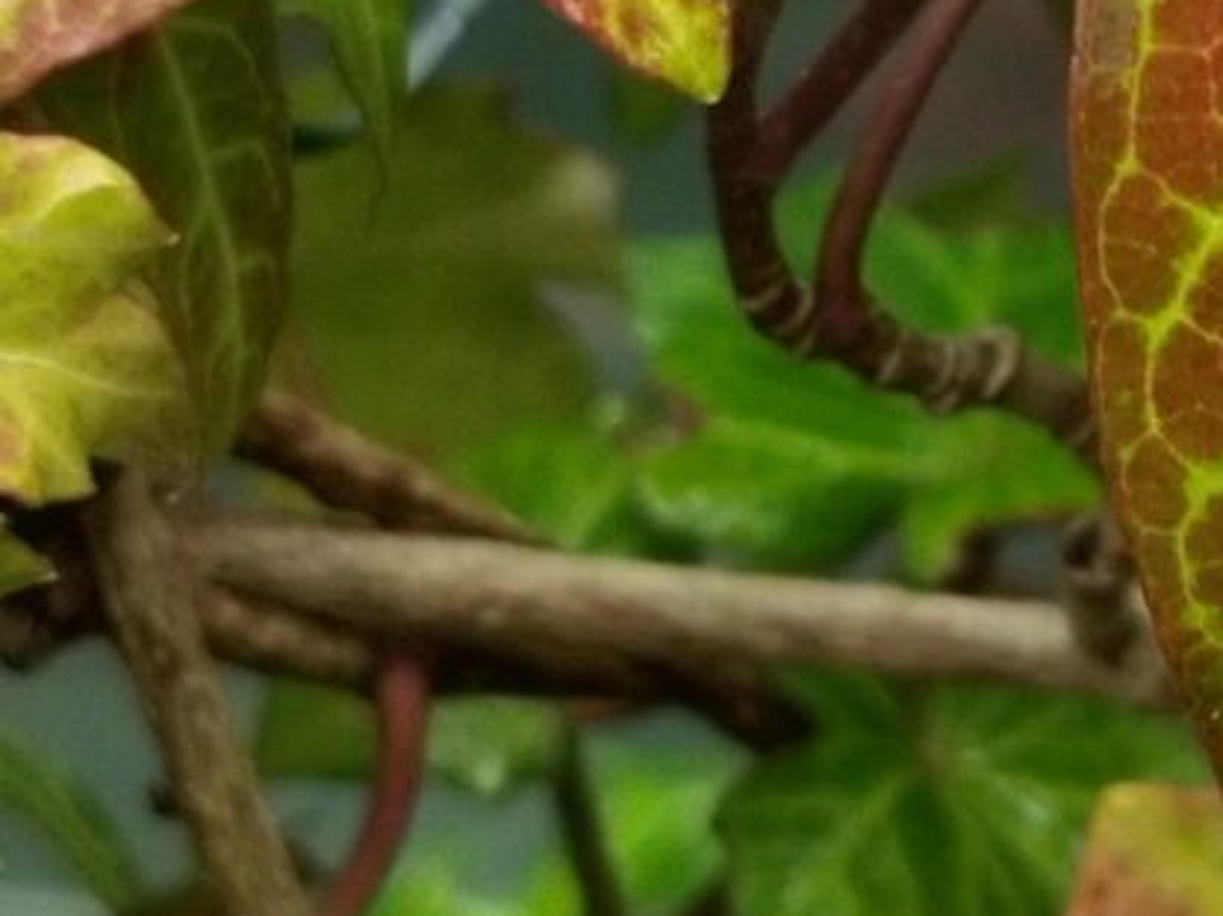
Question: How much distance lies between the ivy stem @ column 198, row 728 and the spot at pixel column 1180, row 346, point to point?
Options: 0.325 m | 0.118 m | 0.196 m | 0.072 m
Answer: 0.072 m

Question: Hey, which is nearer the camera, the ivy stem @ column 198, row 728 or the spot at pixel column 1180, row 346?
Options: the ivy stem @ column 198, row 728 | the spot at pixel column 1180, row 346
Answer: the spot at pixel column 1180, row 346

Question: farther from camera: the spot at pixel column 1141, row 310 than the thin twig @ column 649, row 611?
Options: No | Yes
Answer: No

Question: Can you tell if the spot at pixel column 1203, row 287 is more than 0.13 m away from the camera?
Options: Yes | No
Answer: Yes

